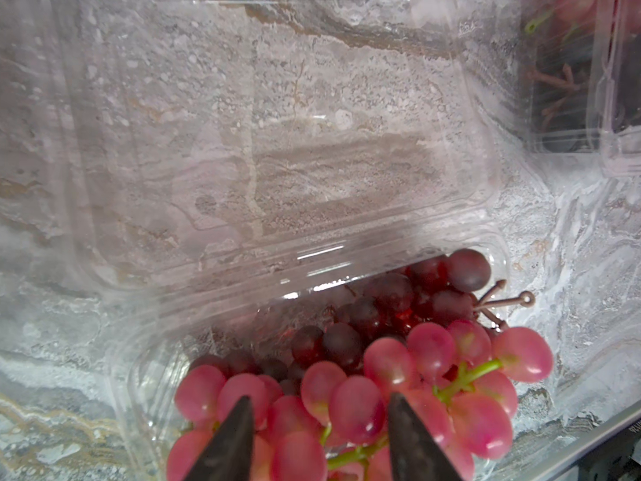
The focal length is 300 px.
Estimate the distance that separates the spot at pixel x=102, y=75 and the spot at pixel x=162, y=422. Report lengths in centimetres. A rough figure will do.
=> Roughly 16 cm
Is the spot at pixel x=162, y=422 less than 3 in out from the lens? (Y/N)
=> N
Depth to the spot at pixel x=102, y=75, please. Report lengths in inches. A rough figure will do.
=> Roughly 5 in
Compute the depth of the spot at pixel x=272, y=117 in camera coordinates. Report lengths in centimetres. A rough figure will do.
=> Roughly 15 cm
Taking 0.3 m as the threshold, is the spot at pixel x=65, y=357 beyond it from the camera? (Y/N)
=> N
